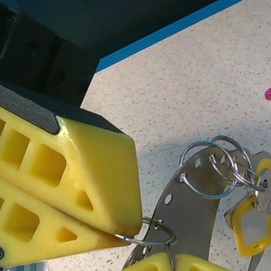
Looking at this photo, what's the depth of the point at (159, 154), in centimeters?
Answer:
Close to 40 cm.
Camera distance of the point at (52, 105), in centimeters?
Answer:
Around 11 cm.
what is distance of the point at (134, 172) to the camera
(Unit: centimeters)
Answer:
Estimated at 11 cm.
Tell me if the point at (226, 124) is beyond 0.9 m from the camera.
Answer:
No
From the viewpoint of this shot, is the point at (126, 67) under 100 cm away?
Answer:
Yes
